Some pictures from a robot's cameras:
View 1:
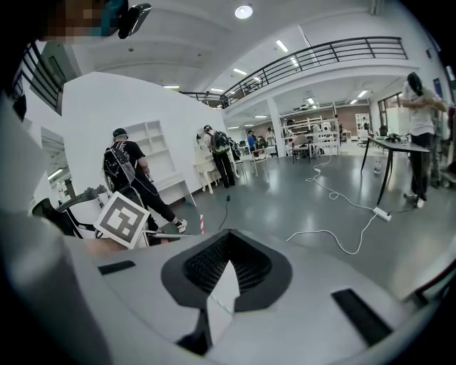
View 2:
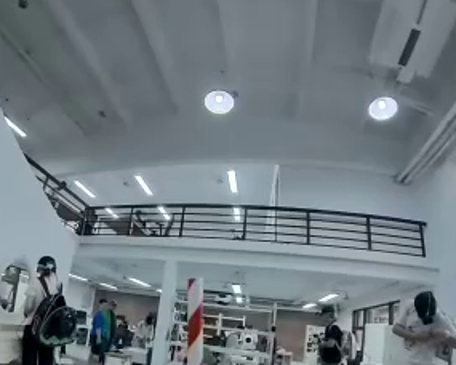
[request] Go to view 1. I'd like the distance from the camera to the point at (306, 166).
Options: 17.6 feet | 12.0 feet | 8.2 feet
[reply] 8.2 feet
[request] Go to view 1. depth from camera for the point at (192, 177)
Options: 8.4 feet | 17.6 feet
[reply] 8.4 feet
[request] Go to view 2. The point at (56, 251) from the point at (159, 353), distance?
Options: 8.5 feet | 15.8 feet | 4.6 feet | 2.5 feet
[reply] 8.5 feet
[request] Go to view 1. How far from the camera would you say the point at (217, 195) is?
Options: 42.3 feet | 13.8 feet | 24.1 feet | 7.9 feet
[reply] 7.9 feet
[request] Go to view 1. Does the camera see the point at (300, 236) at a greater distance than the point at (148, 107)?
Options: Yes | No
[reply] No
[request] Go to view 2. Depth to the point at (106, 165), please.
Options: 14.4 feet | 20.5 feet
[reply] 20.5 feet
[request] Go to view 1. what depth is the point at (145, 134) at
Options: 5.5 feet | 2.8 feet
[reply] 5.5 feet
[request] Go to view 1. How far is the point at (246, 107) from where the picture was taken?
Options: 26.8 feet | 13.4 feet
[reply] 13.4 feet
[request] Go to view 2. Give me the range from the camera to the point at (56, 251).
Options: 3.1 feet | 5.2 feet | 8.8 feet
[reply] 8.8 feet
